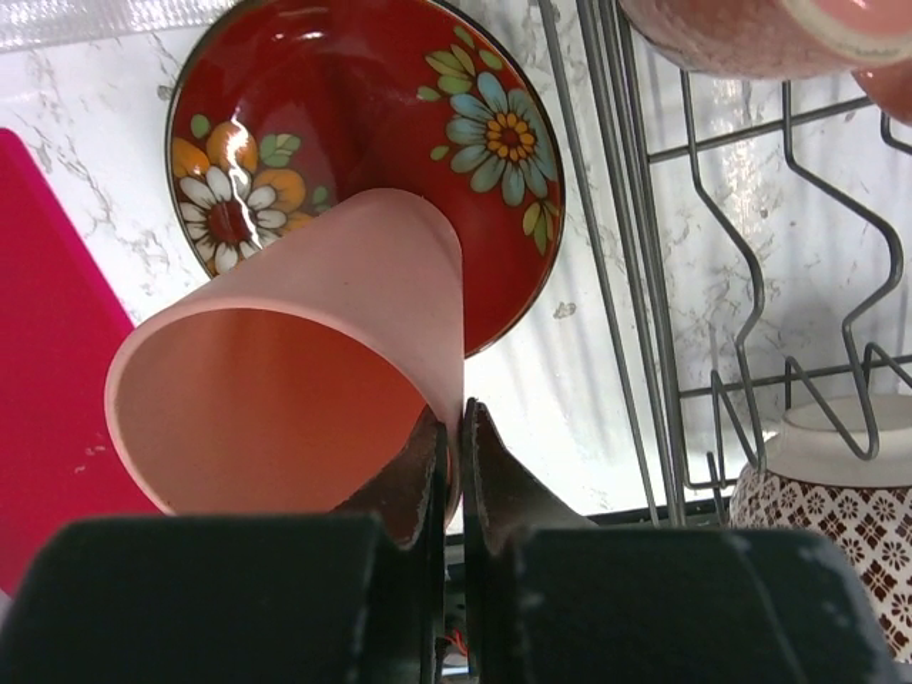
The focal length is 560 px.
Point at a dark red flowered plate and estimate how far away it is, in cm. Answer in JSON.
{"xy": [311, 103], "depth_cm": 21.0}
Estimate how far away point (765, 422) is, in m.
0.28
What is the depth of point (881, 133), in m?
0.20
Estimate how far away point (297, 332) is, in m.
0.19
